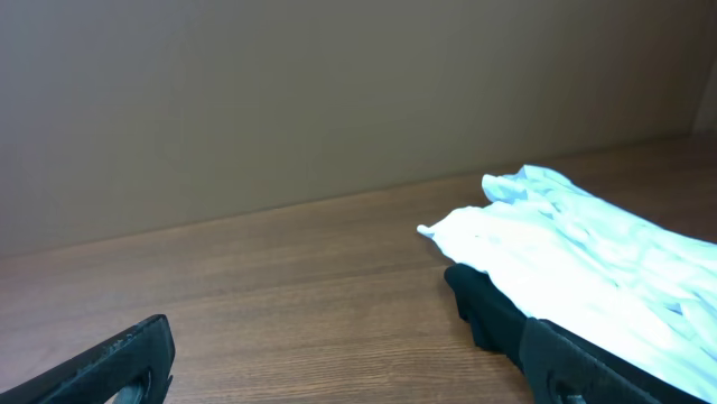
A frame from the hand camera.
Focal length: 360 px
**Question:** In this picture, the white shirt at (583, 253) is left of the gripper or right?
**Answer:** Right!

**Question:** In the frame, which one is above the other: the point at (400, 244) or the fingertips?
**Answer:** In the frame, the point at (400, 244) is above the fingertips.

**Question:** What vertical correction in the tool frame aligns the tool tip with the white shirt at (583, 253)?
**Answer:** The TCP, moving up or down in the end effector's frame to center on the white shirt at (583, 253), needs to go 12.3 centimetres down.

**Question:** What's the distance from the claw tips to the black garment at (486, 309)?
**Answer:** Approximately 24.7 centimetres.

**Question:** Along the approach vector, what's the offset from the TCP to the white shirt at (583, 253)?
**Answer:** 23.1 centimetres more.

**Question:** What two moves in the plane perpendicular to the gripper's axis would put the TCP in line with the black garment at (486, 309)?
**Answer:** You'd move 11.0 centimetres to the right and 14.0 centimetres down.

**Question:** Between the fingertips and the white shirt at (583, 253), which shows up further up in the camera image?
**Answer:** The white shirt at (583, 253) is further up in the camera image.

